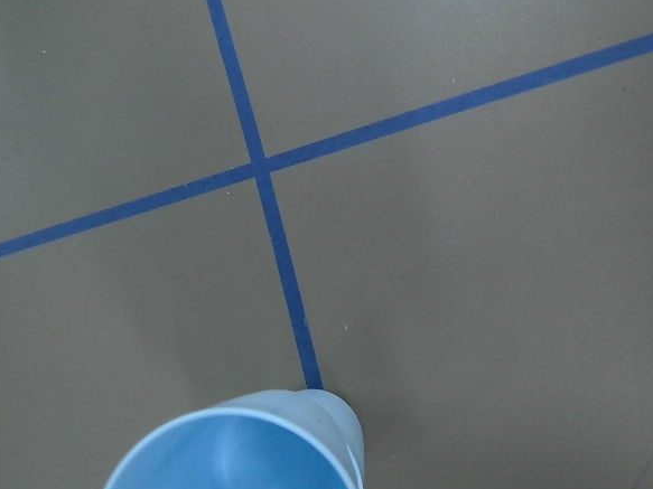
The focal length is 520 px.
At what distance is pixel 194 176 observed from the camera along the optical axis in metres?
0.338

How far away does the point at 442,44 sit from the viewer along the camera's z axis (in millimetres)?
315

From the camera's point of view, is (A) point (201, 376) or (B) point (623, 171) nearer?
(B) point (623, 171)

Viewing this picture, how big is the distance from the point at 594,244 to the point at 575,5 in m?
0.140

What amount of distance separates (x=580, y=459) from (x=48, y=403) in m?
0.334

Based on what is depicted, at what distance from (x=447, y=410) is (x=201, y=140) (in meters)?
0.228

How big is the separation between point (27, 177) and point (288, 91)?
19.6cm

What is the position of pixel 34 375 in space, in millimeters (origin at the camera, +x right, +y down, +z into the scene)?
(-201, 90, 350)

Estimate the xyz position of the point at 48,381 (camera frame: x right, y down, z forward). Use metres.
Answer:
(-0.189, 0.093, 0.347)

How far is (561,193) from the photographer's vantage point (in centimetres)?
29.8

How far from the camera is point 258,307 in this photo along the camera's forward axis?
0.325m

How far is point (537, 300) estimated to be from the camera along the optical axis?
0.297 meters

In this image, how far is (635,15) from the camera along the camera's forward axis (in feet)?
0.974

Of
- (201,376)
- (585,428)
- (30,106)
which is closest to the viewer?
(585,428)

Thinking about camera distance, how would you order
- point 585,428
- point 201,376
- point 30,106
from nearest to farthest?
point 585,428 < point 201,376 < point 30,106

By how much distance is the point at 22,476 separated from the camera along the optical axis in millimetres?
346

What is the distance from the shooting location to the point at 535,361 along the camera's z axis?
0.295 m

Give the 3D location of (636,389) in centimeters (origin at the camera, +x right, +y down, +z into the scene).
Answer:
(16.9, 7.9, 28.5)

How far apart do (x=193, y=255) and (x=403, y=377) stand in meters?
0.153

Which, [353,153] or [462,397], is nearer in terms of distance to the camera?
[462,397]

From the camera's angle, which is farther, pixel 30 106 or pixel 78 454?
pixel 30 106

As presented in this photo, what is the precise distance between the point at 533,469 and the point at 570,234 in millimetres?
134

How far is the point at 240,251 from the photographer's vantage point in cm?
32.9
